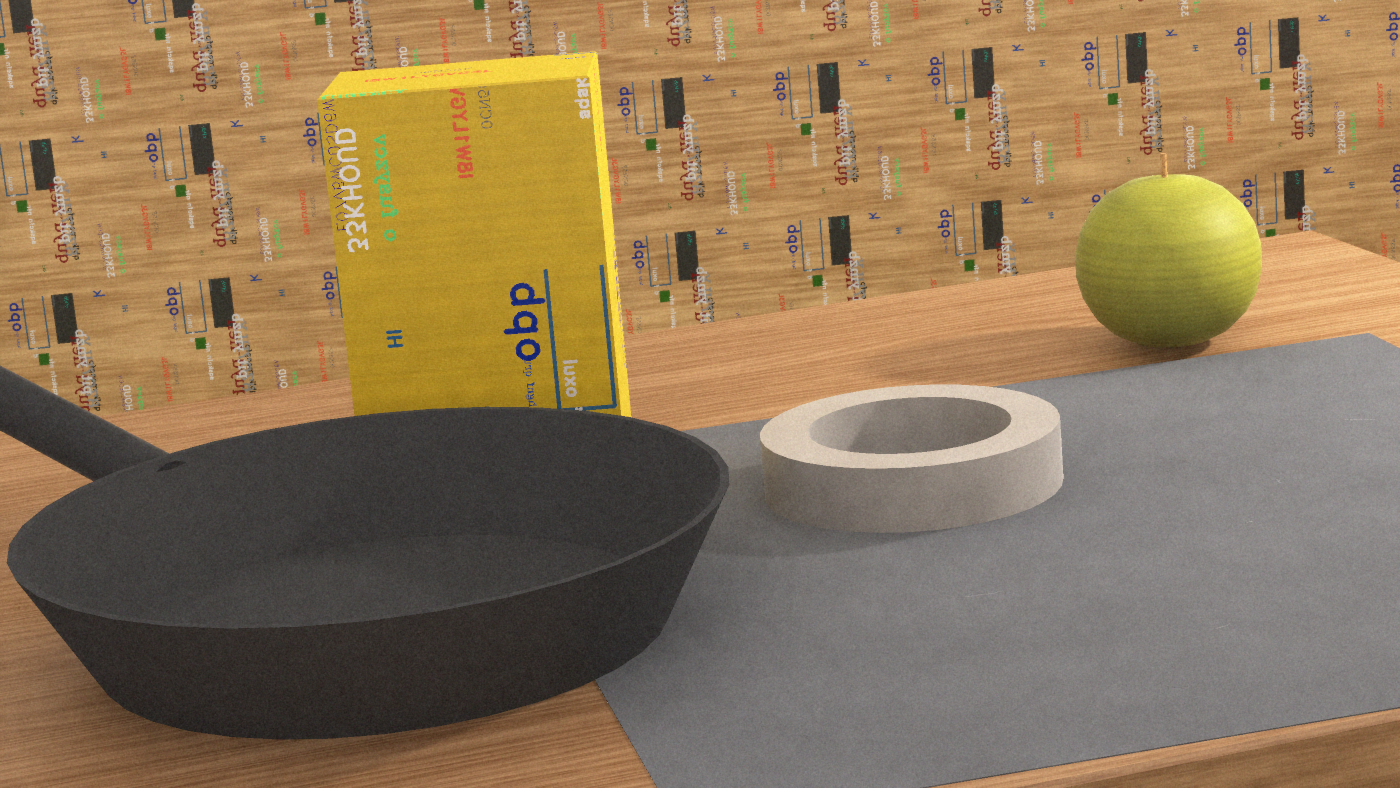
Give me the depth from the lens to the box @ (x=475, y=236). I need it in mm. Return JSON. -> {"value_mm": 1127}
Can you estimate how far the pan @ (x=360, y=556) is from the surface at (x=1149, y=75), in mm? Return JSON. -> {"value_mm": 3305}
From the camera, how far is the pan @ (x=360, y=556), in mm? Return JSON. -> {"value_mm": 1090}
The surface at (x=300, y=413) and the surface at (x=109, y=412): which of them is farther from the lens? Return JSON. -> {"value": "surface at (x=109, y=412)"}
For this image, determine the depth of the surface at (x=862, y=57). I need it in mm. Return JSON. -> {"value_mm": 4225}
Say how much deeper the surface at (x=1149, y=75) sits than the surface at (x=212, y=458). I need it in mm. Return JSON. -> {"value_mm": 3168}
